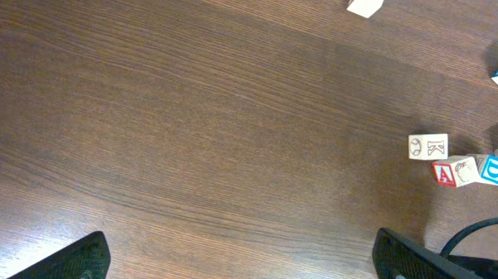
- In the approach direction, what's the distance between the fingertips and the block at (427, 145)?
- I'd say 216mm.
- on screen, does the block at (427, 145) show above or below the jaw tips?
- In the 2D image, the block at (427, 145) is above the jaw tips.
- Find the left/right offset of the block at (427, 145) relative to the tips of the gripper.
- Looks like 219mm right.
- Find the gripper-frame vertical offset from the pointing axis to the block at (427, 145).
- Shift 62mm down.
